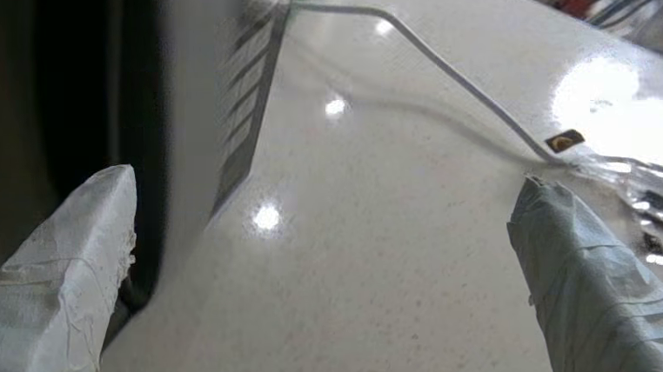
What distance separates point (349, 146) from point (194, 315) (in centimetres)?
21.4

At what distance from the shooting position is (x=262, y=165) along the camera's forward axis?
0.451 m

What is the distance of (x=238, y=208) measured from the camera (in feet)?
1.367

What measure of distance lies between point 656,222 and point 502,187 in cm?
12.1

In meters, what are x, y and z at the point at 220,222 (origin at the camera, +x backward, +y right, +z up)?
(-0.403, -0.082, -0.028)

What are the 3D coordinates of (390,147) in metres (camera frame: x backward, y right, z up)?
(-0.508, 0.050, 0.033)

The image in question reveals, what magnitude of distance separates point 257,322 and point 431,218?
0.178m

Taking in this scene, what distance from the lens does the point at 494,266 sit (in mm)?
448

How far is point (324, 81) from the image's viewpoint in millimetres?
539

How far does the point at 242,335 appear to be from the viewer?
347 mm

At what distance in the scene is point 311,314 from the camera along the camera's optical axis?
37.3 centimetres

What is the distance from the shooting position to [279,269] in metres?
0.390

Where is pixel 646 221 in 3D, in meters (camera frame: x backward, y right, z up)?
(-0.477, 0.253, -0.030)

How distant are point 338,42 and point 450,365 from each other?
0.347 meters

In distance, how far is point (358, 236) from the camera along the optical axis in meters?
0.430

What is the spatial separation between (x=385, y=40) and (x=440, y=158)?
0.540ft

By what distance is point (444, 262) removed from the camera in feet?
1.437

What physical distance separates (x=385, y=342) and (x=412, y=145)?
203mm
